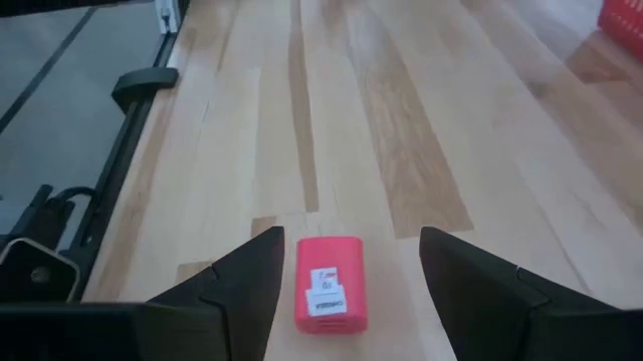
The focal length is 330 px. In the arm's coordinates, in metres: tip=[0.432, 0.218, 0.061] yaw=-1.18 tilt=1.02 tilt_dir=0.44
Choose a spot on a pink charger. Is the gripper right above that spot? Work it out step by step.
Pink charger: at (332, 309)
Spot straight below the gripper: (353, 285)
Offset right in the image ≈ -0.010 m
Offset up in the image ≈ -0.010 m
Image right, in the arm's axes = (cos(yaw), sin(yaw)) = (cos(-1.18), sin(-1.18)) = (0.381, -0.925)
Image up, in the arm's axes = (-sin(yaw), cos(yaw)) = (0.925, 0.381)
Move = offset right * image right + offset up * image up = -0.010 * (0.381, -0.925) + (-0.010) * (0.925, 0.381) = (-0.013, 0.005) m
Target = tip + move = (0.432, 0.218) + (-0.013, 0.005) = (0.419, 0.223) m
Length of the move = sqrt((-0.013)^2 + 0.005^2) = 0.014 m
Lined up (within 0.02 m)? 0.014 < 0.02, so yes
